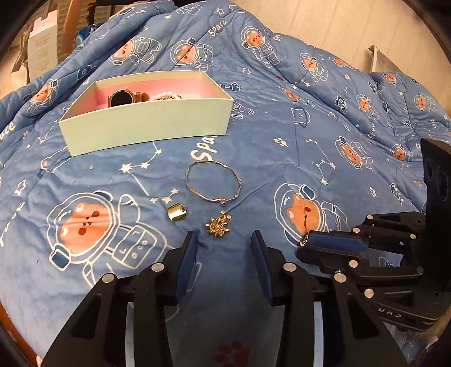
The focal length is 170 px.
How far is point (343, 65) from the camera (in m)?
0.397
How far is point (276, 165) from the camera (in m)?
0.194
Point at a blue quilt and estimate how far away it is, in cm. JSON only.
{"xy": [282, 157], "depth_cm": 20.7}
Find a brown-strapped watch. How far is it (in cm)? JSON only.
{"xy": [121, 98], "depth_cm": 18.8}
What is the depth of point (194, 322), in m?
0.078
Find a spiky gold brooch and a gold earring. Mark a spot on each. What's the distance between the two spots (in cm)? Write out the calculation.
Spiky gold brooch: pixel (218, 225), depth ≈ 12.6 cm
Gold earring: pixel (176, 212), depth ≈ 12.7 cm
Difference in the image plane ≈ 3.3 cm
Depth difference = 12.7 - 12.6 = 0.1 cm
Distance = √(difference in the image plane² + depth difference²) = √(3.3² + 0.1²) = 3.3 cm
